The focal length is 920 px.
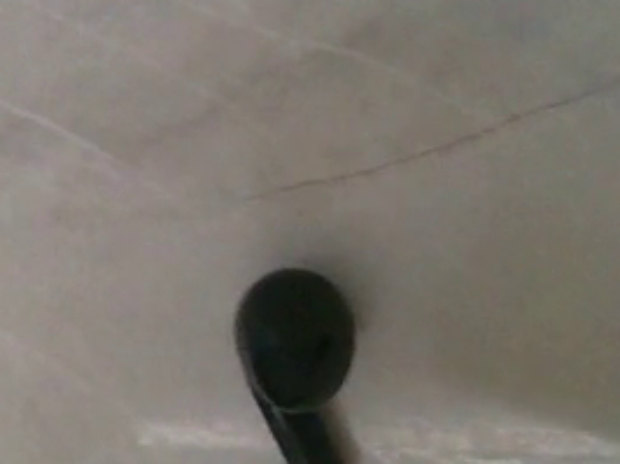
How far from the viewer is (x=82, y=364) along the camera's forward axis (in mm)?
126

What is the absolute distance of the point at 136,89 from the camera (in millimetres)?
106

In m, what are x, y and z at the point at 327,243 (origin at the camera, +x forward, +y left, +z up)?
(0.107, -0.002, -0.001)

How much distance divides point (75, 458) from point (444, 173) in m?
0.071

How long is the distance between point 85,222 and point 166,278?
13mm

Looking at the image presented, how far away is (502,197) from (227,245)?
0.107 feet

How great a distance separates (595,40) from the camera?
9.1cm

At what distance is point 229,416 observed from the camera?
0.121 metres

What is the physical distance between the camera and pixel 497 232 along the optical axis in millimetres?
101

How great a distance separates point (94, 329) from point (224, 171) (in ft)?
0.104

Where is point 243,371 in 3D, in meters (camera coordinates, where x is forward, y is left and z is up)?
(0.118, 0.009, -0.018)

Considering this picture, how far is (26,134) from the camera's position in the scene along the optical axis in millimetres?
113

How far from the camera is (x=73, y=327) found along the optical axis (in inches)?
4.86

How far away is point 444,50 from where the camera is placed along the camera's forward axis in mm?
95

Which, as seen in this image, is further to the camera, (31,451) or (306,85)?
(31,451)

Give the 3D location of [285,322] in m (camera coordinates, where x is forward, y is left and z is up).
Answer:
(0.105, 0.003, -0.010)

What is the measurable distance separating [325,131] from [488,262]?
0.022 meters

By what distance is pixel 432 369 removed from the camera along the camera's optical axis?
0.110 meters

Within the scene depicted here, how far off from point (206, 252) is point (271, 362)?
0.016 meters
